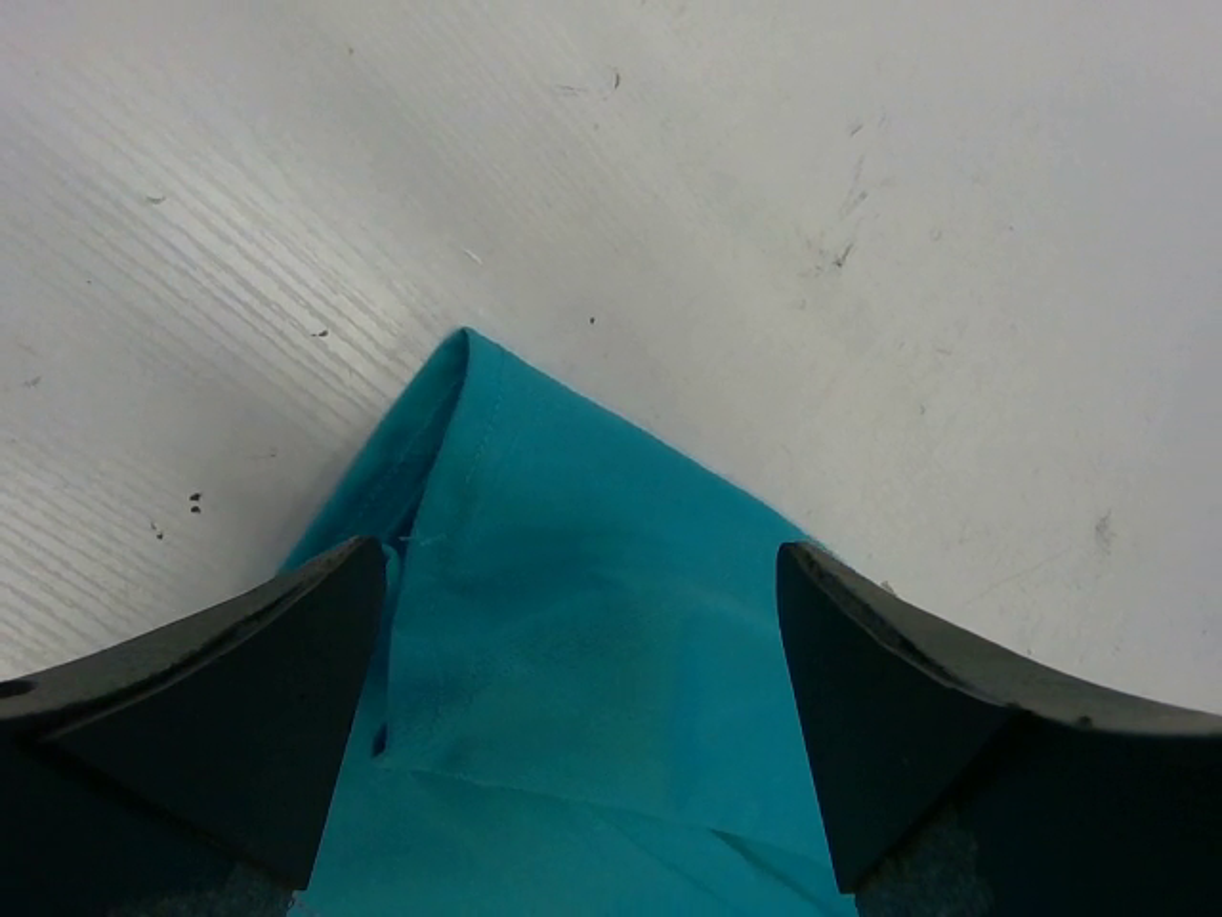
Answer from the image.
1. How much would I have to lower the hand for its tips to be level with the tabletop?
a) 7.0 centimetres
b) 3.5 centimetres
a
